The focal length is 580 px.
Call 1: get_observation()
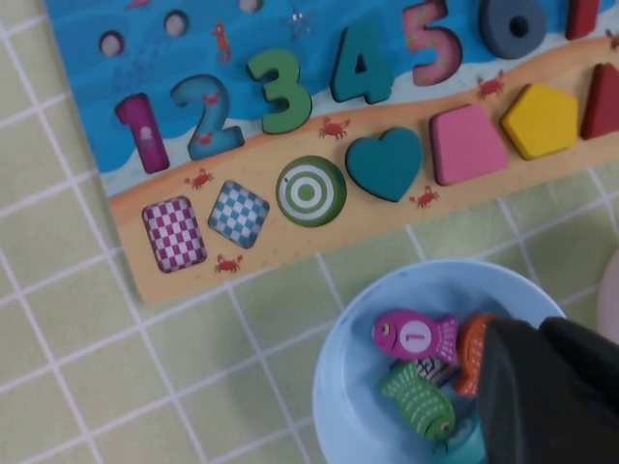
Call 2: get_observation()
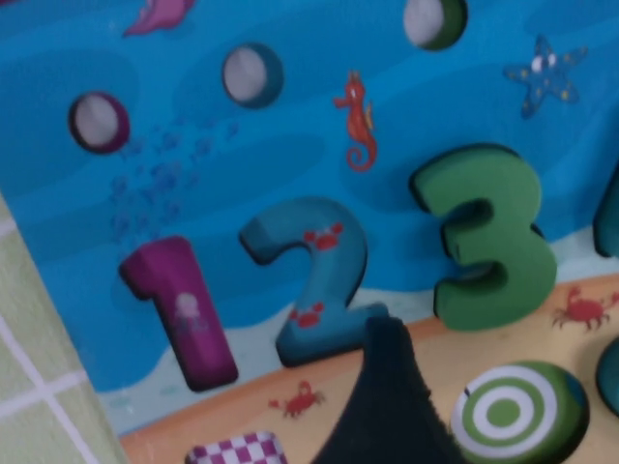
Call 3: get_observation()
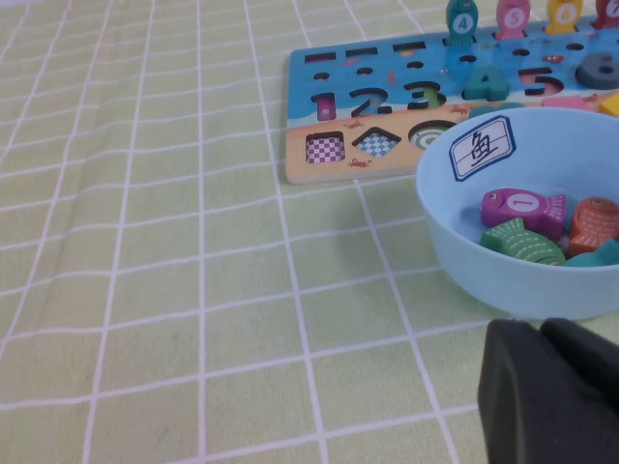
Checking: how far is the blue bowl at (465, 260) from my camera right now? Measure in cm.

24.7 cm

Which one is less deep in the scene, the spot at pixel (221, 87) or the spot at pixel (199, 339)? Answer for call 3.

the spot at pixel (199, 339)

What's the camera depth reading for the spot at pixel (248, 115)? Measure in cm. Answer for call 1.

28.1 cm

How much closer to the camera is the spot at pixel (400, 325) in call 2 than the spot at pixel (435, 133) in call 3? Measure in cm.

25.3 cm

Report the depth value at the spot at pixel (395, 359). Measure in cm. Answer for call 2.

9.4 cm

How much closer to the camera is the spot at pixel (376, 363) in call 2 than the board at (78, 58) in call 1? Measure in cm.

18.7 cm

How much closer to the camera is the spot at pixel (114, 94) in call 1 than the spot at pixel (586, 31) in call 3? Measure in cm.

14.0 cm

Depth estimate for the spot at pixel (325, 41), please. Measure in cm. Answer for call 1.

28.2 cm

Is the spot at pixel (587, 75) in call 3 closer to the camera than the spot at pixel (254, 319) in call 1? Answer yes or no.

no

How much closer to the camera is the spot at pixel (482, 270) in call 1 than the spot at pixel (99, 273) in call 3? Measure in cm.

6.2 cm

